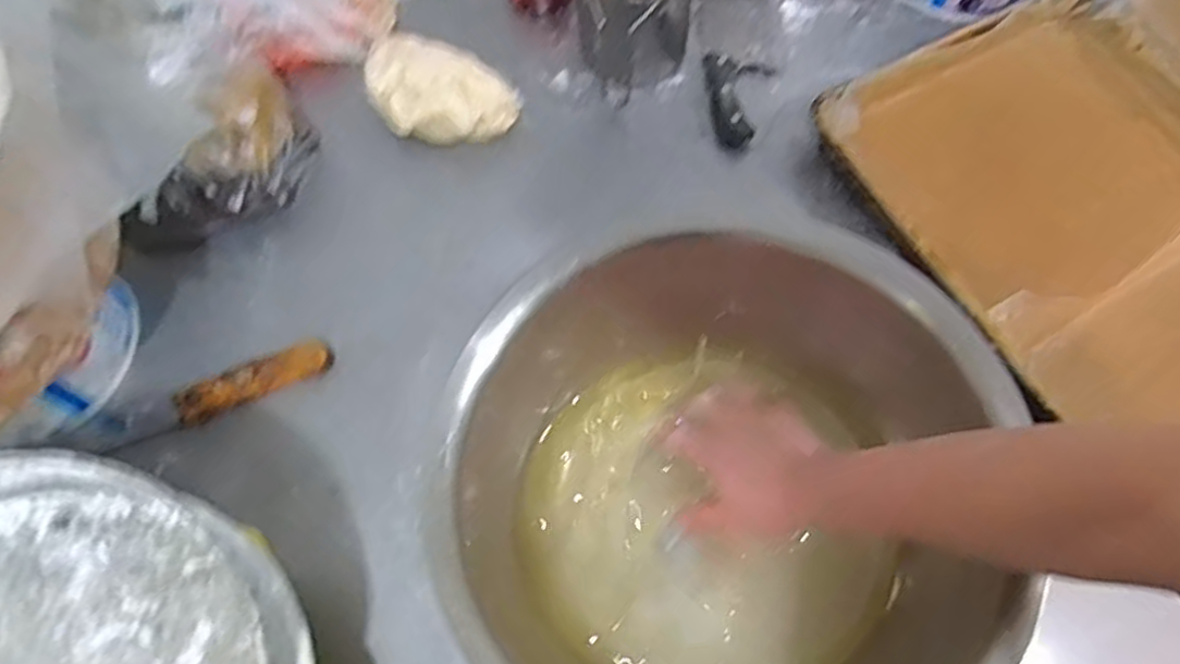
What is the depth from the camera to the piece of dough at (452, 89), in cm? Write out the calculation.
Edges: (362, 74), (520, 113)
Physical size across the view ~ 15.9 cm
Apparent size = sqrt((520 - 362)**2 + (113 - 74)**2) = 163 px
Focal length ~ 770 px
Distance = focal length * physical size / apparent size = 770 * 15.9 / 163 = 75.1 cm
